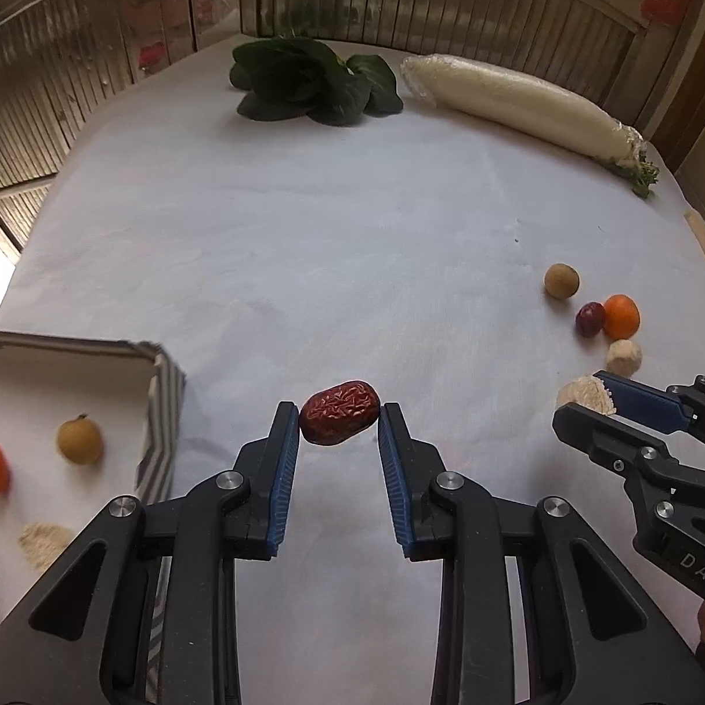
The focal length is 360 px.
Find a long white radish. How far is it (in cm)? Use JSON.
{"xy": [520, 101], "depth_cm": 27.8}
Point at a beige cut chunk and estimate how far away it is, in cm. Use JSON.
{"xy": [588, 389], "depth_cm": 13.1}
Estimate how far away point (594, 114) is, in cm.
26.4
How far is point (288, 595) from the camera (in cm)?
12.5
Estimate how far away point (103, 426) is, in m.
0.152
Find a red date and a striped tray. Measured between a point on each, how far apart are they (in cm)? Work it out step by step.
Red date: at (333, 415), depth ~ 11.4 cm
Striped tray: at (110, 376), depth ~ 16.0 cm
Gap across the image ~ 11.8 cm
Depth gap = 16.0 - 11.4 = 4.6 cm
Total distance = sqrt(gap across the image**2 + depth gap**2) = sqrt(11.8**2 + 4.6**2) = 12.7 cm
